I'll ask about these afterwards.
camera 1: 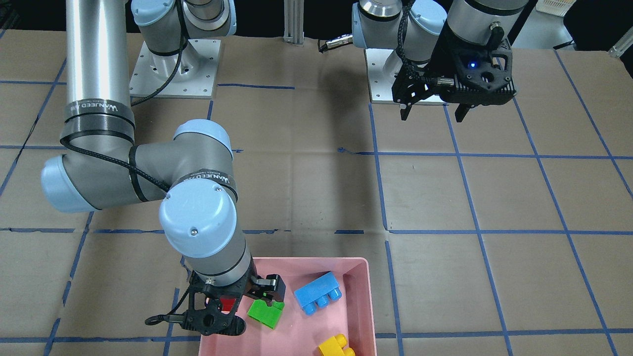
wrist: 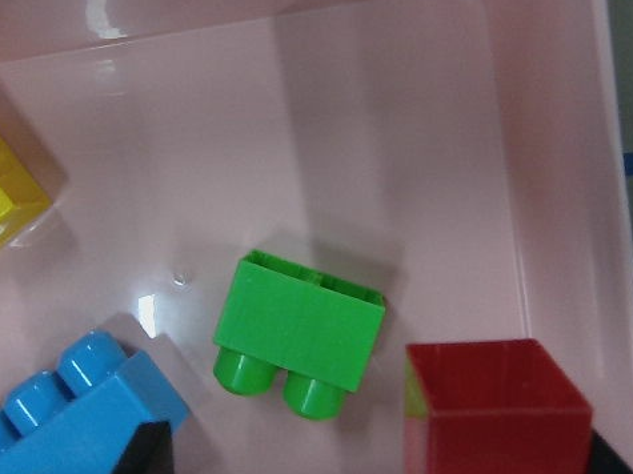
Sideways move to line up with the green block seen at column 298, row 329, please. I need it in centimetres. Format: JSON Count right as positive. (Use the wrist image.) {"right_cm": -1.8}
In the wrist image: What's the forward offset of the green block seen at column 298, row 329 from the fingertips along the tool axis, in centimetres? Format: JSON {"value_cm": 9.6}
